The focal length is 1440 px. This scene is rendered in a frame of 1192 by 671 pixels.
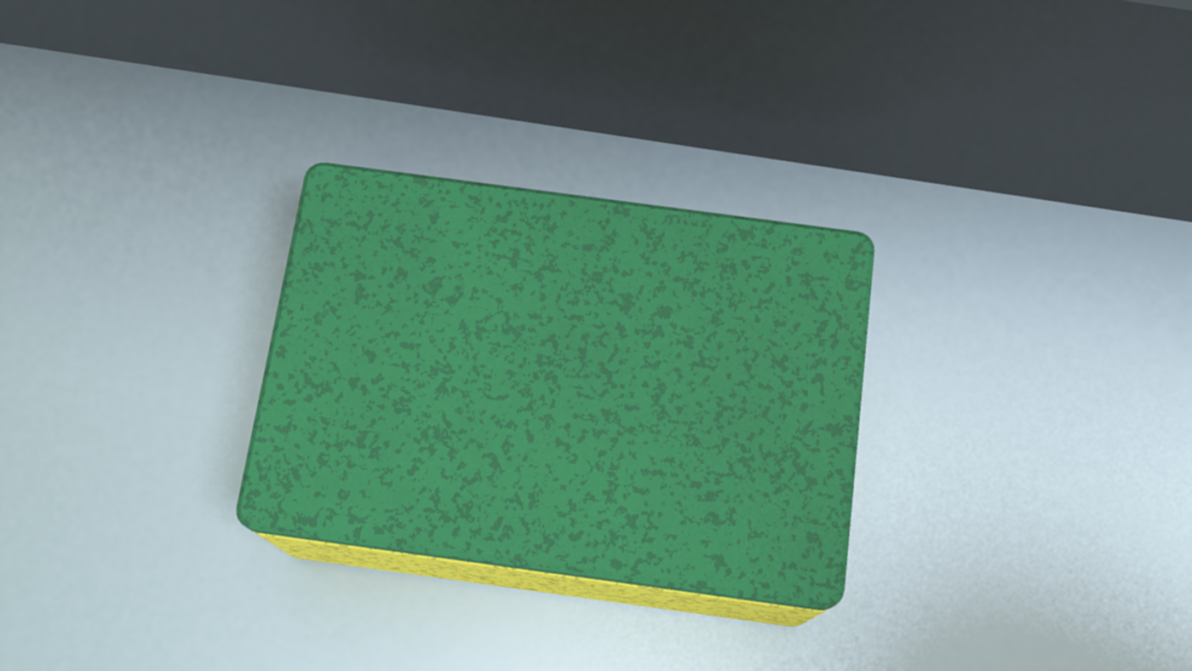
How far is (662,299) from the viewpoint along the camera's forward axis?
234mm

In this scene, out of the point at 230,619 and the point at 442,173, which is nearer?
the point at 230,619

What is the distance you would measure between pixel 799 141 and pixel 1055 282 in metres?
0.056

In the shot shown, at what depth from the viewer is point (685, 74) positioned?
25.4cm

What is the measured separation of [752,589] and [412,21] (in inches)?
4.46

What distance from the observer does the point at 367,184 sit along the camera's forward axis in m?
0.239

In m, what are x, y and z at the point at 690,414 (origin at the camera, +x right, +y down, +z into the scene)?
(0.015, 0.012, 0.228)

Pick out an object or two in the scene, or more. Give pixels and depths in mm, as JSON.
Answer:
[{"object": "sponge", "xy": [564, 395], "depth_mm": 229}]

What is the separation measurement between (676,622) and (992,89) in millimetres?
107

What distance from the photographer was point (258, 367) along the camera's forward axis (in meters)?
0.271

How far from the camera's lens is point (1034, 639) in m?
0.258

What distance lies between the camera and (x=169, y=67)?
287 mm

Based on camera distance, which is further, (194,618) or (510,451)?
(194,618)

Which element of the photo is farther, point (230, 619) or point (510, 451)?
point (230, 619)

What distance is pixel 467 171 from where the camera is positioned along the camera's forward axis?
282 millimetres

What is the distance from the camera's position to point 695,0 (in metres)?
0.229

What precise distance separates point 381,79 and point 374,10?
28 mm

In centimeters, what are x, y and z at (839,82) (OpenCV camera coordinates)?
(4.2, -4.3, 24.7)
